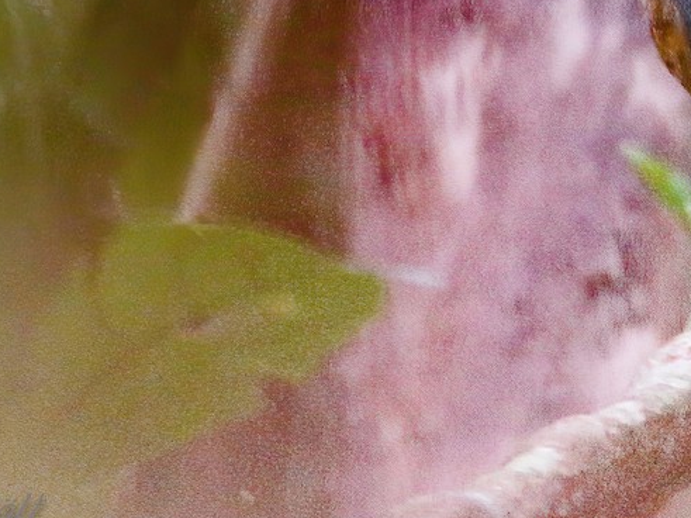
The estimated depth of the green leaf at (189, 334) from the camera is 37.9 centimeters.
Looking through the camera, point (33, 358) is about 37.7 centimeters away.
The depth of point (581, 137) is 41.4 centimeters.
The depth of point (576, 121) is 41.5 centimeters.
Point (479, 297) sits 40.1 centimeters from the camera.
